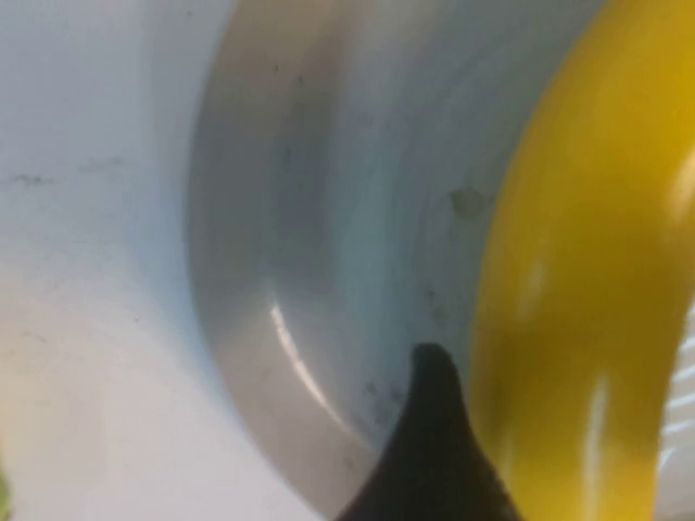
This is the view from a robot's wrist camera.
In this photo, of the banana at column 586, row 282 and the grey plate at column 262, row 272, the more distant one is the grey plate.
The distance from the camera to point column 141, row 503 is 18.1 centimetres.
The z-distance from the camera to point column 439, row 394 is 9.7 centimetres.
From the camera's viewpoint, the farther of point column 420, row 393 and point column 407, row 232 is point column 407, row 232.
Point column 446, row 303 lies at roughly 15.7 centimetres from the camera.
